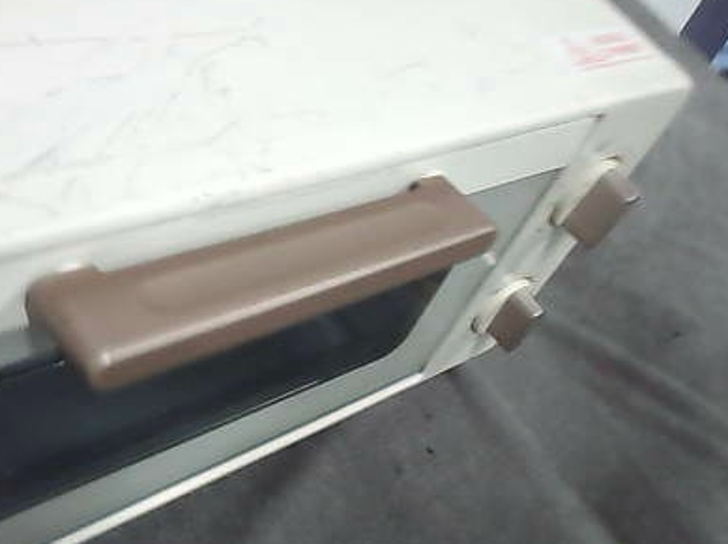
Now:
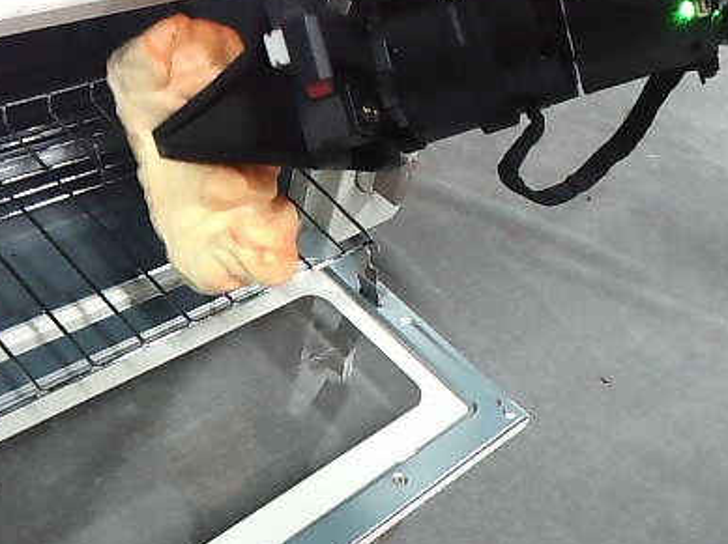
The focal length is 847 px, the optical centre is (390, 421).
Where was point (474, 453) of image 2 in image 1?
out of view
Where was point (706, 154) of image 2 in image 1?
out of view
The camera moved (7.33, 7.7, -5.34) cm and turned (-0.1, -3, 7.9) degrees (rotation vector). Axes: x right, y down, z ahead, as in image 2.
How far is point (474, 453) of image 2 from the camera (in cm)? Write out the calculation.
Match in image 1: out of view, so can't triangulate
Depth by eye ≈ 40.8 cm
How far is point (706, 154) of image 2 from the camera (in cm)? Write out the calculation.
Match in image 1: out of view, so can't triangulate
Depth by eye ≈ 73.1 cm
